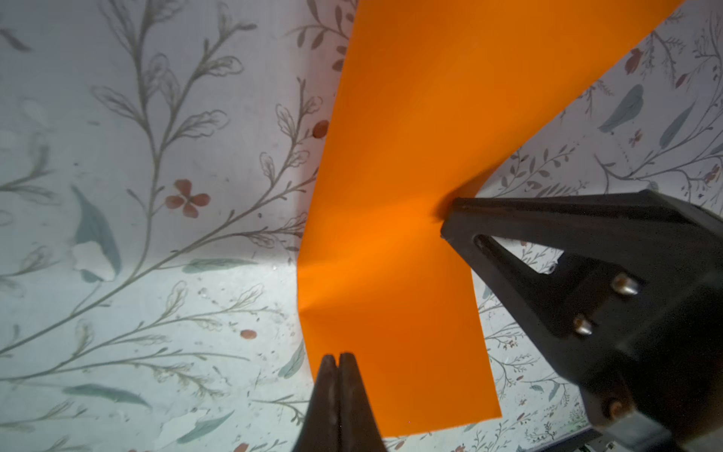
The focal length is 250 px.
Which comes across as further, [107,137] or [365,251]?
[365,251]

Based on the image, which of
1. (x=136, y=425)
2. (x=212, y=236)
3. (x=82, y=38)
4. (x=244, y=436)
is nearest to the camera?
(x=82, y=38)

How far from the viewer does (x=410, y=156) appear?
0.364ft

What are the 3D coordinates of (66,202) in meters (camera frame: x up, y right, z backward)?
(0.007, -0.093, -0.086)

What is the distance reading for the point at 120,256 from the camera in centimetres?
9.7

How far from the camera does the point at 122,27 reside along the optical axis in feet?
0.246

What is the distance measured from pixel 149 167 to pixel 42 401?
4.34 inches

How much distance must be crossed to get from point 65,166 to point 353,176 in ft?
0.324

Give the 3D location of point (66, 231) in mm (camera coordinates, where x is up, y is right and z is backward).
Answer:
(-2, -96, -89)

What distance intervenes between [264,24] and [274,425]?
19.4 cm

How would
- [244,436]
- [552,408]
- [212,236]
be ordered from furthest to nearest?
[552,408]
[244,436]
[212,236]

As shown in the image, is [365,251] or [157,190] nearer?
[157,190]

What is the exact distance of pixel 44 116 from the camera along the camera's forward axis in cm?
7.7

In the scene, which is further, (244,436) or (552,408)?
(552,408)

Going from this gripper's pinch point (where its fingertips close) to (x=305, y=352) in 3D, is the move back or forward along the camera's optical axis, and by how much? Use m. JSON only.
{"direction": "forward", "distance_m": 0.049}

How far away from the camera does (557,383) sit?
26.8 centimetres

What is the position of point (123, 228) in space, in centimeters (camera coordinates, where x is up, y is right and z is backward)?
(-0.2, -8.0, -9.4)

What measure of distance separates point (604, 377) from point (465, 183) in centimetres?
8.8

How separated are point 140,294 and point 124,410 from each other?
0.210ft

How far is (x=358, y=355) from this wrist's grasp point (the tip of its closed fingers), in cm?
5.6

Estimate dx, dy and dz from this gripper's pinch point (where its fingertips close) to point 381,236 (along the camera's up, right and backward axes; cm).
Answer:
(4.5, 2.2, -3.5)

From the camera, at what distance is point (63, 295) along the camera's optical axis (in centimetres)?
9.6

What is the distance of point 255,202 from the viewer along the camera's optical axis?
0.345 feet

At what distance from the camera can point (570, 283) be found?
0.385ft

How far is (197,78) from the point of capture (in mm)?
85

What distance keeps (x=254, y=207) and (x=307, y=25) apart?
0.066 metres

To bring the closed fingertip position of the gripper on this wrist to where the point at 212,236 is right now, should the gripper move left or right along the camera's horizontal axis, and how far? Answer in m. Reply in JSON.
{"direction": "left", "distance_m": 0.052}
